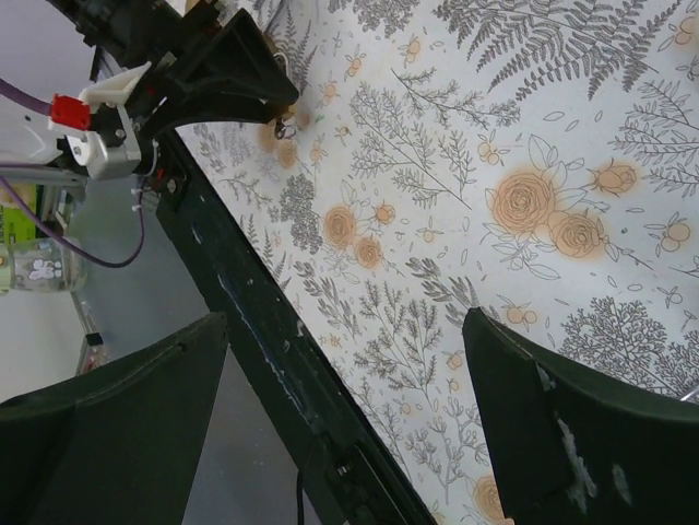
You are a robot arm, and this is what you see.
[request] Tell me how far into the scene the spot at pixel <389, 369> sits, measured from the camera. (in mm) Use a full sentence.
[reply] The estimated depth of the spot at pixel <389, 369> from the camera is 376 millimeters.
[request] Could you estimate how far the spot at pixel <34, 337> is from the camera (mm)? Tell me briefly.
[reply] The depth of the spot at pixel <34, 337> is 2182 millimeters.
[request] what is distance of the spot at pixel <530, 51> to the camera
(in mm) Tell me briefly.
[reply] The depth at the spot at pixel <530, 51> is 279 millimeters.
